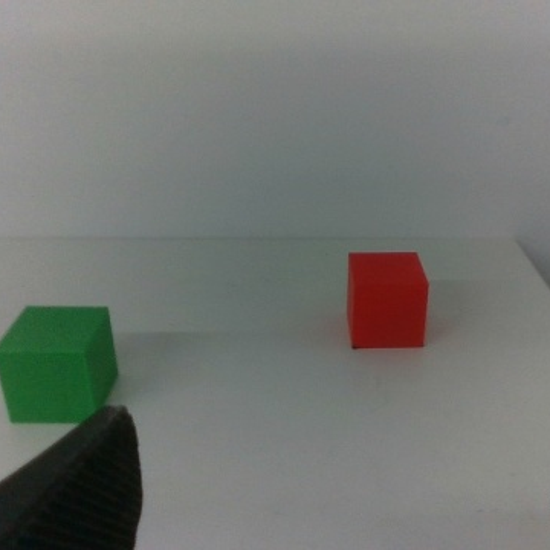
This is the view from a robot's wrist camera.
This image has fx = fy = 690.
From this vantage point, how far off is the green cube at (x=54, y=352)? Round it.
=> 0.39 meters
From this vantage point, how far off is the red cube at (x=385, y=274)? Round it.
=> 0.47 meters
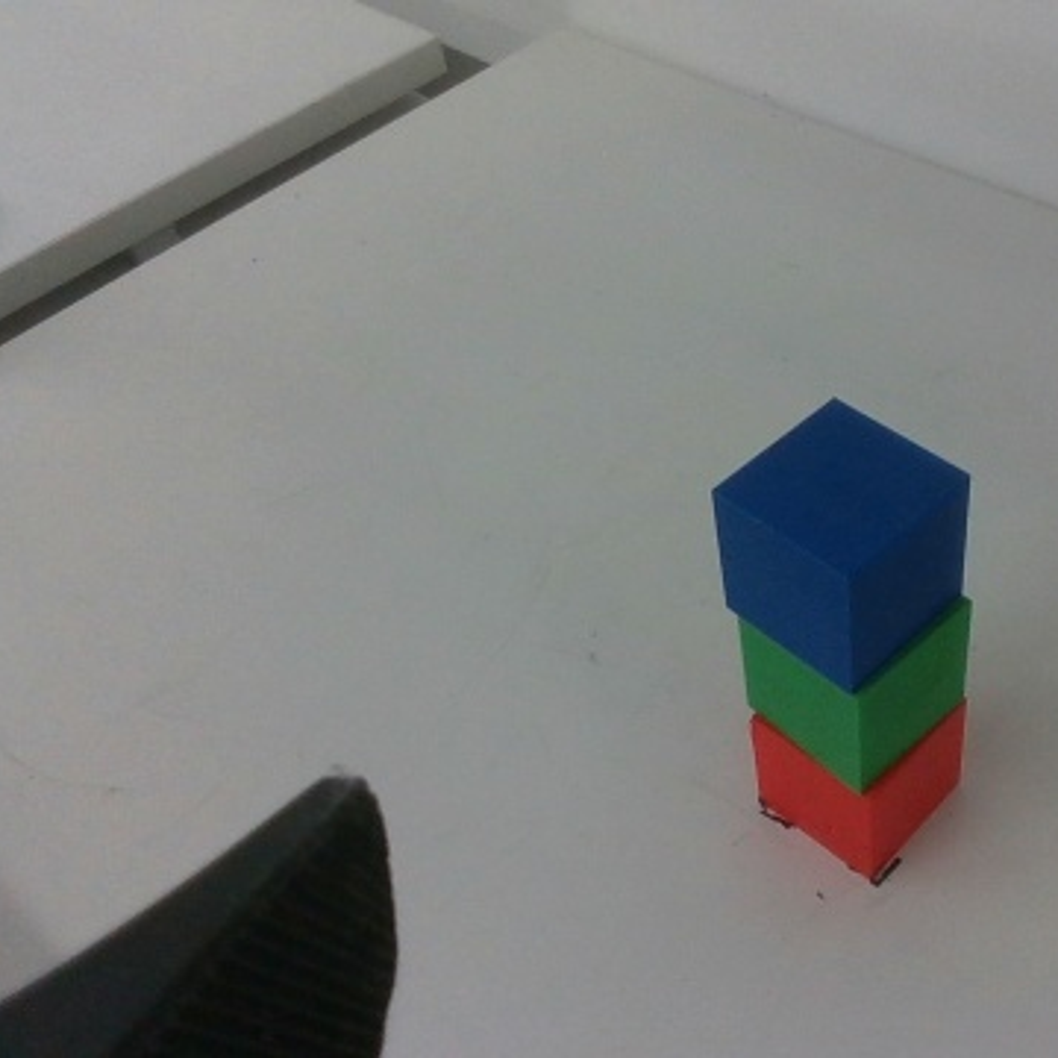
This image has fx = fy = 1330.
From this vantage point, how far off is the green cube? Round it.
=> 0.38 meters
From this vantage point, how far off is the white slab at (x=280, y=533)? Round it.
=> 0.57 meters
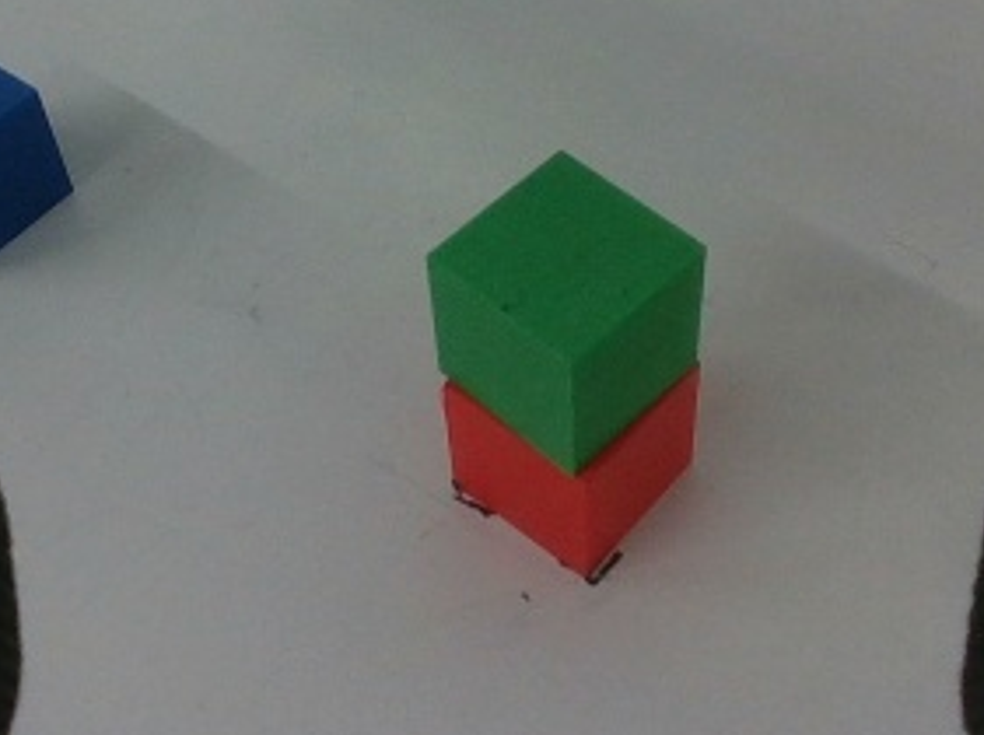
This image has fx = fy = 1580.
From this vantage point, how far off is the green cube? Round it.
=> 0.39 meters
